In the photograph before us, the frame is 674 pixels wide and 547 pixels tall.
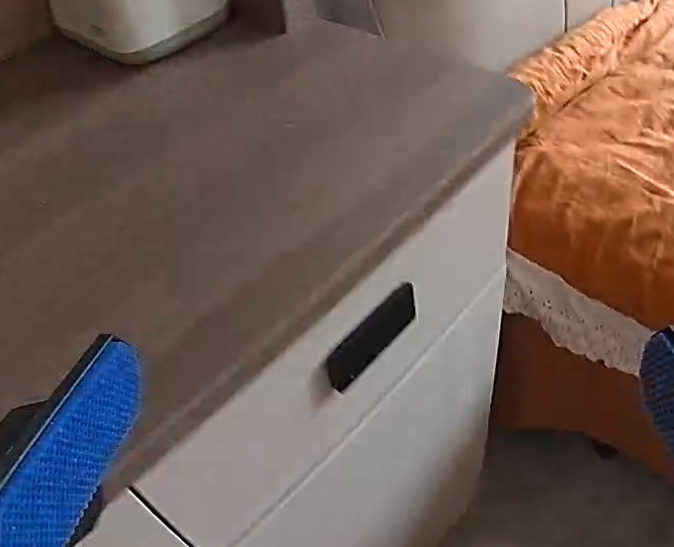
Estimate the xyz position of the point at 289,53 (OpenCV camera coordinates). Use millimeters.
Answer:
(-36, -162, 440)

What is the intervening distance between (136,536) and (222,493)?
2.29 inches

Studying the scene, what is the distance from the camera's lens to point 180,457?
0.283m

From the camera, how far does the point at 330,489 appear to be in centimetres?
44.1

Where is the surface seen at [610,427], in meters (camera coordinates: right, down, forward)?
(0.373, 0.227, 0.795)

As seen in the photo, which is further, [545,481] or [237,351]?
[545,481]

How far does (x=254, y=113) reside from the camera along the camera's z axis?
0.385 m

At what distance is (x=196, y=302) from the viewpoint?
281 mm

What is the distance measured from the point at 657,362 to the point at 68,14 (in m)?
0.533

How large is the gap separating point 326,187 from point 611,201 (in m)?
0.461

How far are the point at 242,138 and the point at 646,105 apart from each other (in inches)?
25.56

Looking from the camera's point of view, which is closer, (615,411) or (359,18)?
(359,18)

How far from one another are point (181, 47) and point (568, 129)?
51.2 cm

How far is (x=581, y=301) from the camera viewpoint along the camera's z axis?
26.38 inches

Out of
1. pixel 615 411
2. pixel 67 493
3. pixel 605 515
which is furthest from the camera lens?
pixel 605 515

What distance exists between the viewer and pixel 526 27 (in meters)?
0.729

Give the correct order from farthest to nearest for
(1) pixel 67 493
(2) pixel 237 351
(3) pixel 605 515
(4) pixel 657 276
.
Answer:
(3) pixel 605 515
(4) pixel 657 276
(2) pixel 237 351
(1) pixel 67 493

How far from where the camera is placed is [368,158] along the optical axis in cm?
34.0

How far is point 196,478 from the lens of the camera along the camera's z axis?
0.988 ft

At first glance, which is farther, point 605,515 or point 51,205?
point 605,515

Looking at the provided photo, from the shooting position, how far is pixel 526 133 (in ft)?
2.398

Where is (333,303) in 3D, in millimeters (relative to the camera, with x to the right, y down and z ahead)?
(-2, 14, 285)

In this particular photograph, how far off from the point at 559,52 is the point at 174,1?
541 millimetres
